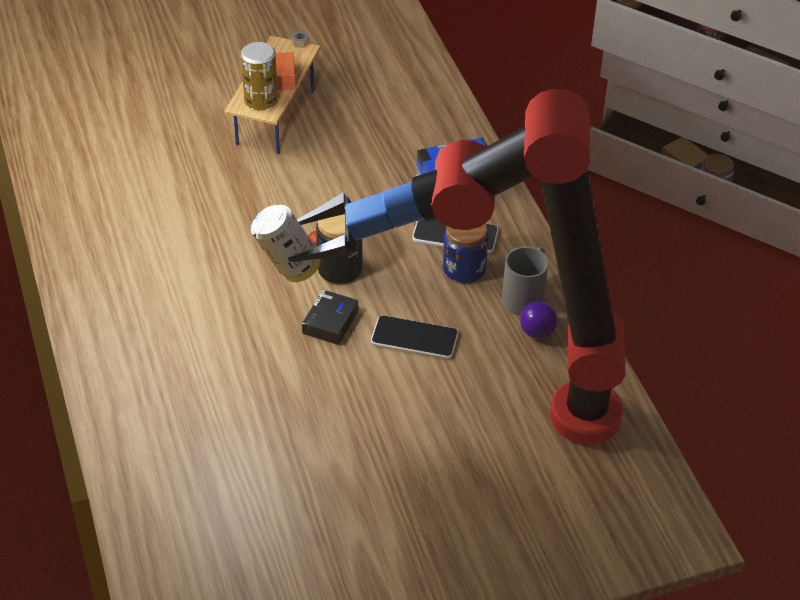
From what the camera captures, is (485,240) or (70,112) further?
(70,112)

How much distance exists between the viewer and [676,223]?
4.253m

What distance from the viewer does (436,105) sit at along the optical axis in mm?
3159

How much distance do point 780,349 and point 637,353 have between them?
0.370 metres

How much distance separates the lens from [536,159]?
2.122 meters

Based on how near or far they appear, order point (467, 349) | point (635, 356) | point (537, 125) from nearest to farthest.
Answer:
point (537, 125) < point (467, 349) < point (635, 356)

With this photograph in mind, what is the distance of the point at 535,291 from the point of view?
2.711 metres

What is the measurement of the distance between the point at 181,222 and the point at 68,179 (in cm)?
25.9

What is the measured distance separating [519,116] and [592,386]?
2.212 m

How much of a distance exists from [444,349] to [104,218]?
0.720m

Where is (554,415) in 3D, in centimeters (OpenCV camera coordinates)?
(25.8, 19.3, 255.7)

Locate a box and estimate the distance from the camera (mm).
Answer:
(330, 317), 2704 mm

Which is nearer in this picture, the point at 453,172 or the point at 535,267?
the point at 453,172

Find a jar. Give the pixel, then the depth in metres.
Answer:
(284,242), 2.301 metres

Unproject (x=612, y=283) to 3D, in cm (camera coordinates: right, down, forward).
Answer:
(56.7, -4.4, 408.8)

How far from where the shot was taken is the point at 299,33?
3.124 m

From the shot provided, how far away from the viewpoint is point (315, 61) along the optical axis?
325.4cm

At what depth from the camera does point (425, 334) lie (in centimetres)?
270.8

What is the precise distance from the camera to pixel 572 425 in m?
2.536
